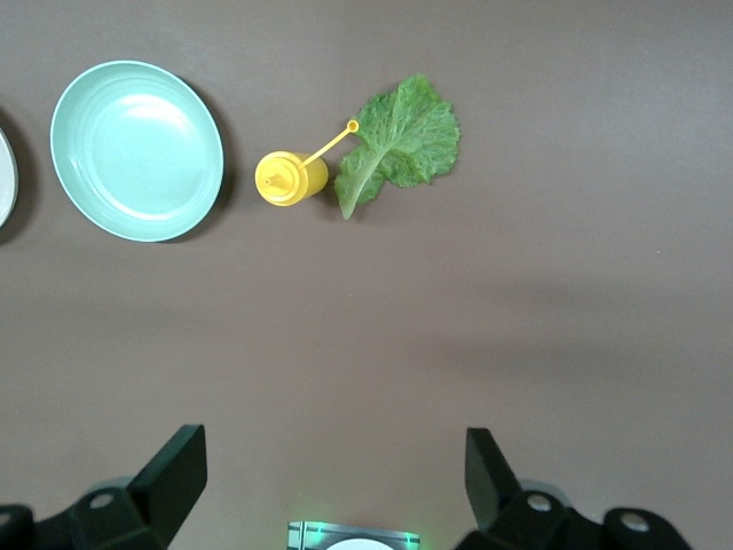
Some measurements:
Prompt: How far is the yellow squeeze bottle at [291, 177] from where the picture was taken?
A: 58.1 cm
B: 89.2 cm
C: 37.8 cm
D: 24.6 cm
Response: C: 37.8 cm

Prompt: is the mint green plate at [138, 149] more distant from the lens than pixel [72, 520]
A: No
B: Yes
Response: B: Yes

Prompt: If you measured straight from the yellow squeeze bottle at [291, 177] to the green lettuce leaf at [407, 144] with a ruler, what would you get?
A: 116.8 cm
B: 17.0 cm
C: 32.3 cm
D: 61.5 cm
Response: B: 17.0 cm

